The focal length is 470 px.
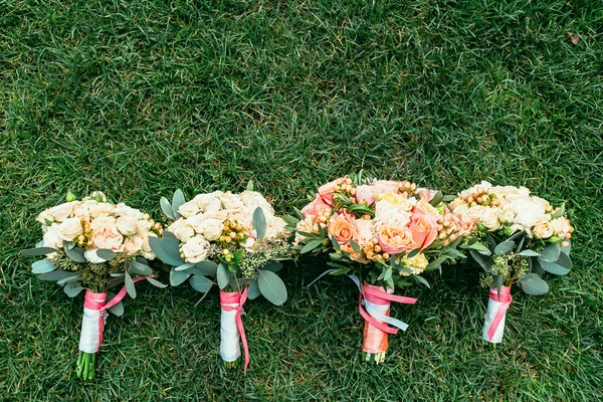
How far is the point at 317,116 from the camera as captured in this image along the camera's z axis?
246cm

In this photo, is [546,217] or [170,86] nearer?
[546,217]

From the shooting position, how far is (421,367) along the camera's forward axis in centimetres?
240

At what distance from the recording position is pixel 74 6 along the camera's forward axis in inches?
98.1

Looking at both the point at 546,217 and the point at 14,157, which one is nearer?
the point at 546,217

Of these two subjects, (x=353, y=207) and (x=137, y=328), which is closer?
(x=353, y=207)

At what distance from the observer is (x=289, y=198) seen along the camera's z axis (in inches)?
96.4

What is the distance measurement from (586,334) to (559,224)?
0.73 m

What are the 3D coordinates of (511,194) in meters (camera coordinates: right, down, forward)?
(0.99, -0.03, 2.23)

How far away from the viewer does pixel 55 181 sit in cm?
245

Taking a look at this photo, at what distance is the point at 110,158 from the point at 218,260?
858mm

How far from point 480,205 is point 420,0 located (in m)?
1.13

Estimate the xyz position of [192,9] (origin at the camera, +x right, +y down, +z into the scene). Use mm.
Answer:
(-571, -1002, 2477)

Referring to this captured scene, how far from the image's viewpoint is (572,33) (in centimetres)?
247

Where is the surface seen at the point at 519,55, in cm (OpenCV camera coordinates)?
(114, -76, 248)

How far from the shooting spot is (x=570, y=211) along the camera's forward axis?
236 cm

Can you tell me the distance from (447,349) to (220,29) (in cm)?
203

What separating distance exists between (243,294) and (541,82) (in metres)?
1.88

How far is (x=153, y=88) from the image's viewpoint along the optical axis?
2471 millimetres

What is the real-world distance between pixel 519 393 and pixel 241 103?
2062mm

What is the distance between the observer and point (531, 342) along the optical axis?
2.42 metres
